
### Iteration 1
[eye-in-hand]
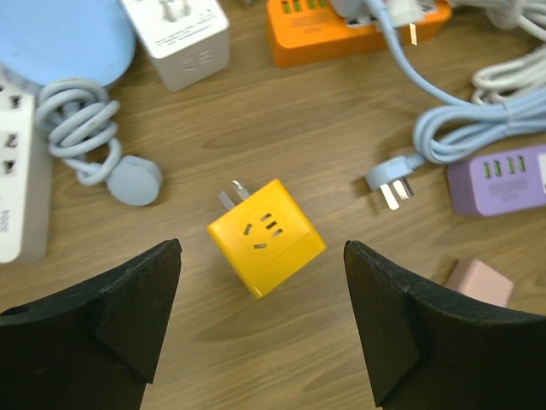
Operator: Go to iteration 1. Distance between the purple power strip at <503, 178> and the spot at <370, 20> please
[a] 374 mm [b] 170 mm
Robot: b
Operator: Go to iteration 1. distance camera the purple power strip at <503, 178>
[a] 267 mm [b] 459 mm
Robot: a

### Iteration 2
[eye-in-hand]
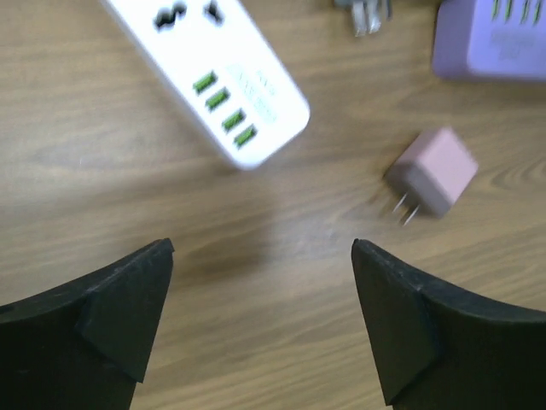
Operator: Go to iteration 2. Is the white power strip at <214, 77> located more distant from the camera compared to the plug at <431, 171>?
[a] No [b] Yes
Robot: a
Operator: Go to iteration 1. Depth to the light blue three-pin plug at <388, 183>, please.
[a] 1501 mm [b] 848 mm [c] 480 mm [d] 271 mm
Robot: d

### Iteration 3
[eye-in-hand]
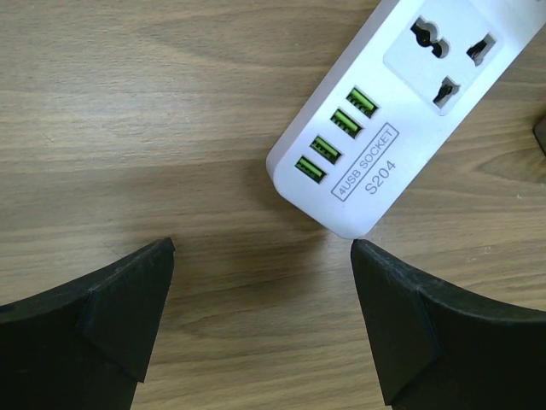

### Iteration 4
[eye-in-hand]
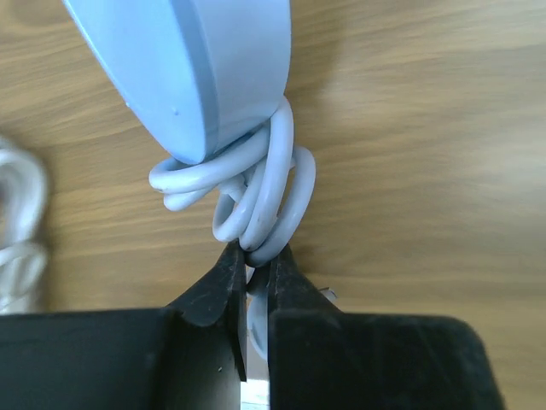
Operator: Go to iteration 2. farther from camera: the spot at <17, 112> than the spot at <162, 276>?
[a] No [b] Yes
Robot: b
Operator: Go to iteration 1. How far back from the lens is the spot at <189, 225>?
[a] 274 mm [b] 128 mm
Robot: a
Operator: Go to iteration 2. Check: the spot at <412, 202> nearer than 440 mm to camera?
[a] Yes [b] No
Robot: a
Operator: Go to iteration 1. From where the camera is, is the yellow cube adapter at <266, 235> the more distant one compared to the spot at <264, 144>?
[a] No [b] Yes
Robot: a
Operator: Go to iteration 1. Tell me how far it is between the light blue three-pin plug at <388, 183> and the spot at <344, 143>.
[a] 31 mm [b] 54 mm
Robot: b
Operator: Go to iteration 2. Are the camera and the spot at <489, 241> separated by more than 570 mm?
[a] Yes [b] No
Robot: b
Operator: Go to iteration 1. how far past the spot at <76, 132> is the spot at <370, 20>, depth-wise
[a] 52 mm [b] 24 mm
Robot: a
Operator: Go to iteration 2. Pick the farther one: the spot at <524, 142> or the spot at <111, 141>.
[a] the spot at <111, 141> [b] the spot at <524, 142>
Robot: b
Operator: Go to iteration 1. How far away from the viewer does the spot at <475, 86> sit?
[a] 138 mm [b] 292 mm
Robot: b
